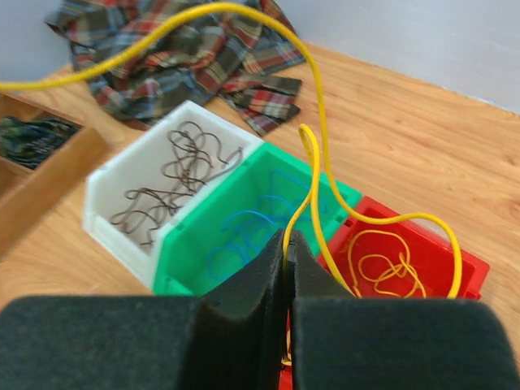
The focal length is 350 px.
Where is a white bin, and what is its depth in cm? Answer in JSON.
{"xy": [210, 156], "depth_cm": 40.8}
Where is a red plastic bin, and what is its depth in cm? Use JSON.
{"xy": [430, 248], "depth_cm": 29.8}
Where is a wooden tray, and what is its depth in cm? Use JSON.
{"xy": [28, 186], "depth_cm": 39.8}
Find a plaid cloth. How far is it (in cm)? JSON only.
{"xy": [222, 49], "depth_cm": 53.9}
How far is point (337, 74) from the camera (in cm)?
54.9
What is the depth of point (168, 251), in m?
0.309
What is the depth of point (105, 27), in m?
0.558
